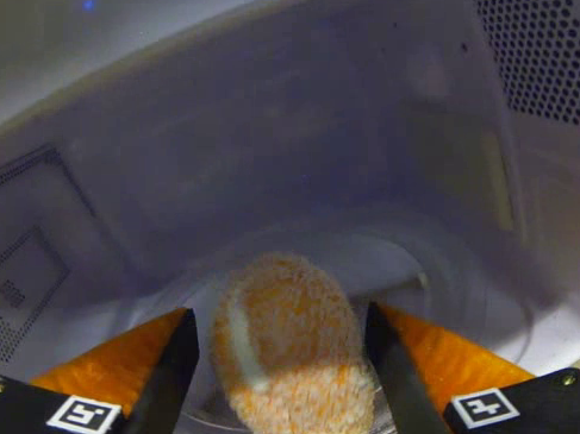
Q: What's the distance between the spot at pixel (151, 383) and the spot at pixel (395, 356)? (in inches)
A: 2.9 inches
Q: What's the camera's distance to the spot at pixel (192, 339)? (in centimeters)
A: 14.6 centimeters
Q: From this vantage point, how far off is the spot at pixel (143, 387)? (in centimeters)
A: 9.5 centimeters
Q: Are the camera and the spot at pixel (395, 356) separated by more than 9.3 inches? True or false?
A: False
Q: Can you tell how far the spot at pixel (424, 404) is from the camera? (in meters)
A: 0.085 meters
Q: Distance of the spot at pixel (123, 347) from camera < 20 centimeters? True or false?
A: True
